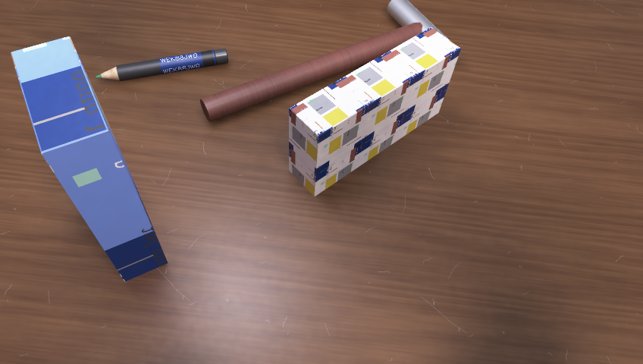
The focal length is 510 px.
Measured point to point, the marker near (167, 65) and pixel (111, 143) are 27.3 cm apart.
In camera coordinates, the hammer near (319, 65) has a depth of 54.6 cm.
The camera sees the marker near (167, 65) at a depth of 54.8 cm.
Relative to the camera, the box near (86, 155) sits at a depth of 29.6 cm.
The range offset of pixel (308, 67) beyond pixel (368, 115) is 10.3 cm.
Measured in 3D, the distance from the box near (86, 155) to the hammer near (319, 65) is 30.4 cm.
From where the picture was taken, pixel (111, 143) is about 29.9 cm away.
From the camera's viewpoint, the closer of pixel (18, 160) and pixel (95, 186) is pixel (95, 186).
